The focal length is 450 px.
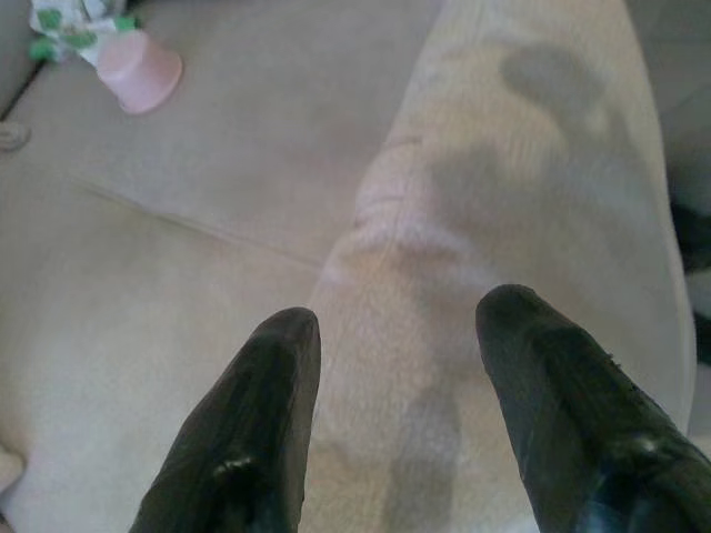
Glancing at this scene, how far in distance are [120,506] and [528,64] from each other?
0.377 m

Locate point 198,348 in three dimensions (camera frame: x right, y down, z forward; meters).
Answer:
(-0.118, 0.057, 0.346)

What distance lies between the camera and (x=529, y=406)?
2.94 inches

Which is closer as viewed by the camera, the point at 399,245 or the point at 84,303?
the point at 399,245

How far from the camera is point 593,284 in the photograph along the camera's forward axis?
0.513 feet

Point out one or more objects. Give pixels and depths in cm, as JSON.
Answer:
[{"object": "pillow", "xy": [499, 222], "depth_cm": 14.7}]

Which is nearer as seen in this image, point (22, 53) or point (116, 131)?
point (116, 131)

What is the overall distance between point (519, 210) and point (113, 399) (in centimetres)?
34.3

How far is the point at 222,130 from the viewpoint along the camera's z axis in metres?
0.412

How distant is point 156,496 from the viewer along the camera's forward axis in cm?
5.8

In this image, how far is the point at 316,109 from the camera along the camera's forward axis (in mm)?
379

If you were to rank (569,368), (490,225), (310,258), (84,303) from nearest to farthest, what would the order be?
(569,368) < (490,225) < (310,258) < (84,303)

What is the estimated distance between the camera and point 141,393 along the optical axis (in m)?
0.350

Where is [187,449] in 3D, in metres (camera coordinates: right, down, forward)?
(-0.022, 0.024, 0.062)

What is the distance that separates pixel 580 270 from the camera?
0.157 m

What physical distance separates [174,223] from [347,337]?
0.313 m

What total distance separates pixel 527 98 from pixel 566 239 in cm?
5.3

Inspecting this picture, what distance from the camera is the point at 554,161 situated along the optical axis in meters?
0.168
